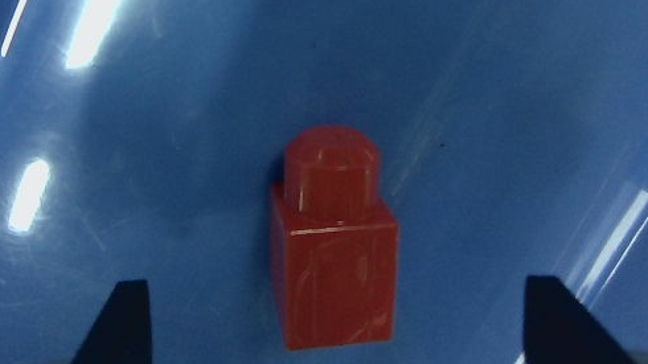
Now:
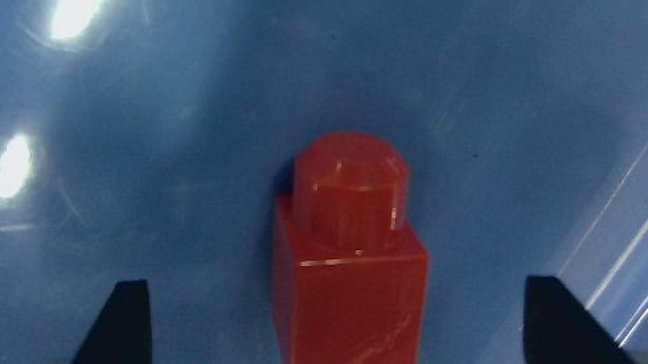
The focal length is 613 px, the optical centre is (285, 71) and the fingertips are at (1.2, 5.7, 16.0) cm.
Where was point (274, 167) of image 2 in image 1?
[268, 159]
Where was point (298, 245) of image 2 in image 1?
[288, 218]
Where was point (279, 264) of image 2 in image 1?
[274, 238]
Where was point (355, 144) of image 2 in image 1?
[334, 135]
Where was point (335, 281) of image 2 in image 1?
[320, 247]
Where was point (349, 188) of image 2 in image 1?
[329, 169]
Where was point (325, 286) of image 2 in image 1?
[312, 251]
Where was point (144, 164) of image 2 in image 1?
[159, 159]
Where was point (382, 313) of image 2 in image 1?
[361, 274]
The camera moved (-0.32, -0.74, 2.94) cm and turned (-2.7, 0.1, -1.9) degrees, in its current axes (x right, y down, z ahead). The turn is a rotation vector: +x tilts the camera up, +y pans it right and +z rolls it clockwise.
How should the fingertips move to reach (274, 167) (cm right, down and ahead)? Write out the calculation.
In image 1: (268, 159)
Lens distortion: small
With the camera's turn undone = (268, 159) rotated by (2.7, -0.1, 1.9) degrees = (265, 129)
Disparity in y = 129 - 167 = -38 px
Pixels from centre = 129 - 71 = 58 px
Depth = (focal length * move down - pixels from centre * move ahead) / disparity = (613 * (-0.74) - 58 * 2.94) / (-38) = (-453.62 - 170.52) / (-38) = -624.14 / (-38) = 16.4 cm
Right of the camera = (x - centre x) * depth / focal length = (274 - 285) * 16.4 / 613 = -0.3 cm
Down from the camera = (y - centre y) * depth / focal length = (167 - 71) * 16.4 / 613 = 2.6 cm
From the fingertips = (right, down, depth) - fingertips = (-0.3, 2.6, 16.4) - (1.2, 5.7, 16.0) = (-1.5, -3.1, 0.4) cm
Between the fingers? no
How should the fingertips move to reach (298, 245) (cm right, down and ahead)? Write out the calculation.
In image 1: (288, 218)
Lens distortion: small
With the camera's turn undone = (288, 218) rotated by (2.7, -0.1, 1.9) degrees = (283, 188)
Disparity in y = 188 - 245 = -57 px
Pixels from centre = 188 - 71 = 117 px
Depth = (focal length * move down - pixels from centre * move ahead) / disparity = (613 * (-0.74) - 117 * 2.94) / (-57) = (-453.62 - 343.98) / (-57) = -797.6 / (-57) = 14.0 cm
Right of the camera = (x - centre x) * depth / focal length = (298 - 285) * 14.0 / 613 = 0.3 cm
Down from the camera = (y - centre y) * depth / focal length = (245 - 71) * 14.0 / 613 = 4.0 cm
From the fingertips = (right, down, depth) - fingertips = (0.3, 4.0, 14.0) - (1.2, 5.7, 16.0) = (-0.9, -1.7, -2.0) cm
Between the fingers? no
